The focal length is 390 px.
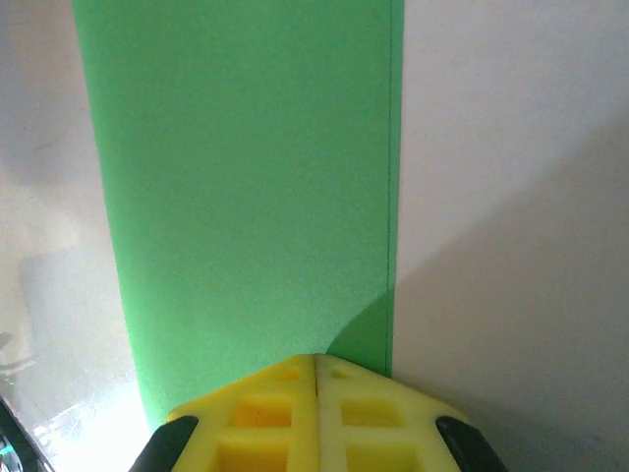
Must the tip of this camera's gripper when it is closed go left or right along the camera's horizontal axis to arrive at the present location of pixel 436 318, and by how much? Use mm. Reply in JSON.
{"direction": "right", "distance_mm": 21}

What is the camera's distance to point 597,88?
4.9 centimetres

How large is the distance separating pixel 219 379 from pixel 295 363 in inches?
1.77

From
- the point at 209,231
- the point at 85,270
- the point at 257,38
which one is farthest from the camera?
the point at 85,270

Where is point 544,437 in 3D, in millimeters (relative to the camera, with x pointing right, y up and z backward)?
(39, -33, -63)

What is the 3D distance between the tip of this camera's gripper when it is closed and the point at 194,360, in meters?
0.051

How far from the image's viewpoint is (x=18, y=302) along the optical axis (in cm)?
23.8

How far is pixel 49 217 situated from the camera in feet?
0.562

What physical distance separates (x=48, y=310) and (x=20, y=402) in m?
0.162

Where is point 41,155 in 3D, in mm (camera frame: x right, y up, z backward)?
(-114, 34, -161)

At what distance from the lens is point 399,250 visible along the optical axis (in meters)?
0.071

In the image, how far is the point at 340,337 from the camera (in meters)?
0.085

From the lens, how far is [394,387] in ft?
0.240

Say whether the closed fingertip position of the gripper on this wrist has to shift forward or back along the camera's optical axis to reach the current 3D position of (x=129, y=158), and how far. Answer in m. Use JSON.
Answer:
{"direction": "forward", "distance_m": 0.025}

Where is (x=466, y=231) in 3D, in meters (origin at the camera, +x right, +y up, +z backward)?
(0.025, 0.001, -0.063)

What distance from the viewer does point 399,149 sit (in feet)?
0.219

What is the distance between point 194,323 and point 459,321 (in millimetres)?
82

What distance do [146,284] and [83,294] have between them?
59 mm

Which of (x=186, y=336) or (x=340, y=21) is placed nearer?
(x=340, y=21)

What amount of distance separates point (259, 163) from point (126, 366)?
0.397 ft

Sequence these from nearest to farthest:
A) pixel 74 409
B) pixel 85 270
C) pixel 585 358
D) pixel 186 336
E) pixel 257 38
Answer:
pixel 585 358 → pixel 257 38 → pixel 186 336 → pixel 85 270 → pixel 74 409

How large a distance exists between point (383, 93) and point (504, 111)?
2.0 cm

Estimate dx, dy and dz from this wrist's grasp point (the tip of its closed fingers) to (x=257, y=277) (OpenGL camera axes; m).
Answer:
(-0.015, 0.023, -0.003)

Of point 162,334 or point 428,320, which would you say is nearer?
point 428,320

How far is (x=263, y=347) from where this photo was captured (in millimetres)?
102

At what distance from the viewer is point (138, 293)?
0.137 metres

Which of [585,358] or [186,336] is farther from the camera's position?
[186,336]
